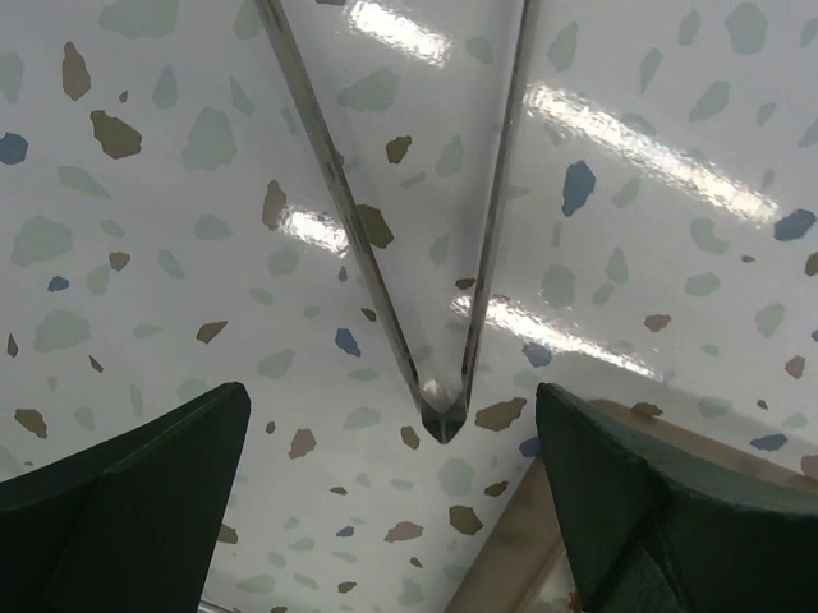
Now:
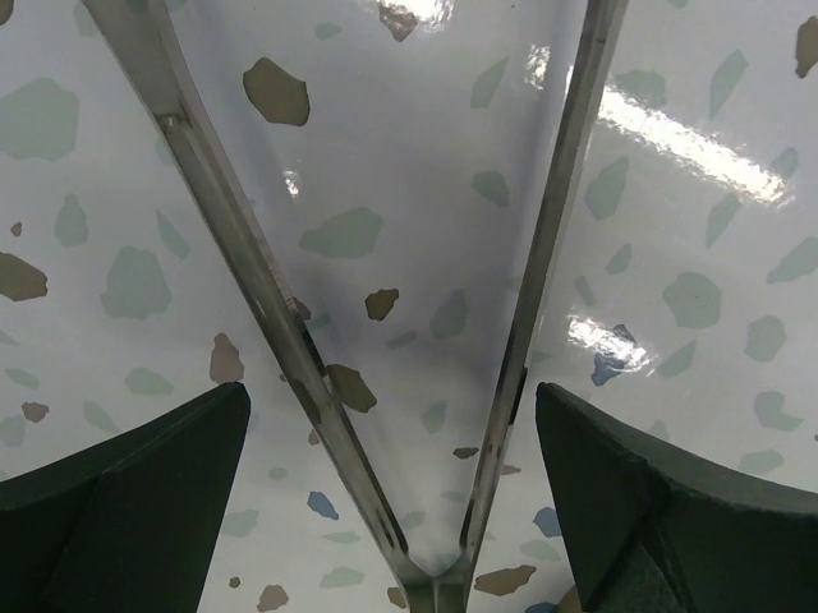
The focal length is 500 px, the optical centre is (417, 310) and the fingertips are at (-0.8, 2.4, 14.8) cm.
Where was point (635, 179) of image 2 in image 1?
[583, 38]
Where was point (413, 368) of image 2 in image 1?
[422, 205]
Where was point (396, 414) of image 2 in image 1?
[409, 248]
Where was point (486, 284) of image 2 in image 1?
[476, 130]
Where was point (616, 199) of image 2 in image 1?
[571, 54]
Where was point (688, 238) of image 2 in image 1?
[626, 84]
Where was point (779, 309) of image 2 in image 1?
[699, 143]
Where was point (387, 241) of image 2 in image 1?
[403, 96]
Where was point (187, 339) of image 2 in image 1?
[246, 186]
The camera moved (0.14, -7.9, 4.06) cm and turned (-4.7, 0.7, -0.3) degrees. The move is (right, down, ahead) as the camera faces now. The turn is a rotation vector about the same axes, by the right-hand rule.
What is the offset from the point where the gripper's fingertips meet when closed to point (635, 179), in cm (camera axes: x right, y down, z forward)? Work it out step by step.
Same point in image 1: (583, 38)
Lens distortion: small
With the camera's turn undone = (583, 38) rotated by (4.7, -0.7, 0.3) degrees = (586, -16)
Parallax in y = -16 − 179 = -195 px
Pixels from centre = -16 − 310 = -326 px
Depth = (focal length × move down − pixels from centre × move ahead) / parallax = (500 × (-7.9) − (-326) × 4.06) / (-195) = (-3950 − (-1323.56)) / (-195) = -2626.44 / (-195) = 13.5 cm
Right of the camera = (x − centre x) × depth / focal length = (635 − 417) × 13.5 / 500 = 5.9 cm
Down from the camera = (y − centre y) × depth / focal length = (179 − 310) × 13.5 / 500 = -3.5 cm
From the fingertips = (right, down, depth) − fingertips = (5.9, -3.5, 13.5) − (-0.8, 2.4, 14.8) = (6.7, -5.9, -1.3) cm
Between the fingers? no
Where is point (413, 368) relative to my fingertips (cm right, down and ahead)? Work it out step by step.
Same point in image 1: (422, 205)
Lens distortion: small
With the camera's turn undone = (422, 205) rotated by (4.7, -0.7, 0.3) degrees = (417, 161)
Parallax in y = 161 − 368 = -207 px
Pixels from centre = 161 − 310 = -149 px
Depth = (focal length × move down − pixels from centre × move ahead) / parallax = (500 × (-7.9) − (-149) × 4.06) / (-207) = (-3950 − (-604.94)) / (-207) = -3345.06 / (-207) = 16.2 cm
Right of the camera = (x − centre x) × depth / focal length = (413 − 417) × 16.2 / 500 = -0.1 cm
Down from the camera = (y − centre y) × depth / focal length = (368 − 310) × 16.2 / 500 = 1.9 cm
From the fingertips = (right, down, depth) − fingertips = (-0.1, 1.9, 16.2) − (-0.8, 2.4, 14.8) = (0.7, -0.5, 1.4) cm
Between the fingers? maybe
